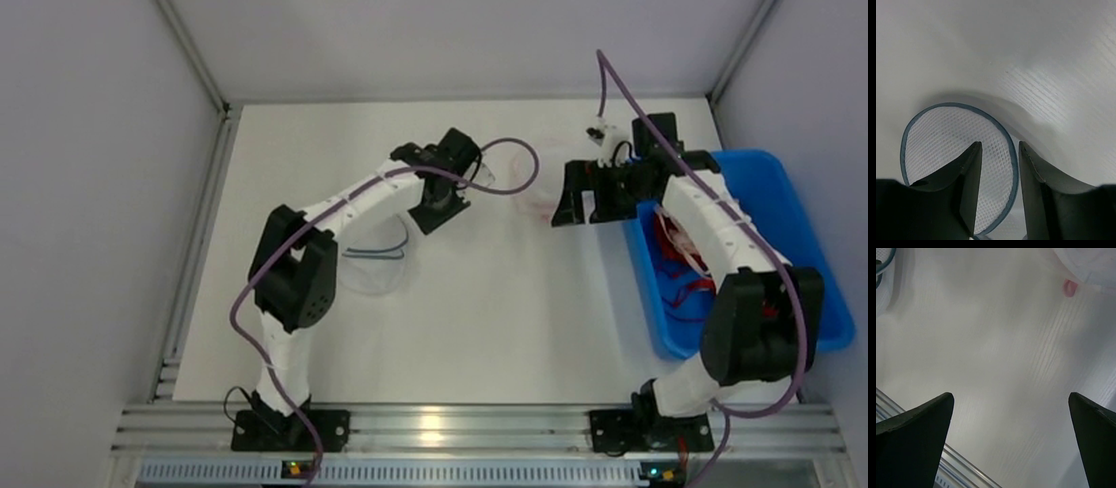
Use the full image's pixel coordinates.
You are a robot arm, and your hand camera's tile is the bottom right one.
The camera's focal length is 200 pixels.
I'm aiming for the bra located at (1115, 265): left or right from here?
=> I'm going with right.
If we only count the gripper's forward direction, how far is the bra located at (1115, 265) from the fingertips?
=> 8.7 cm.
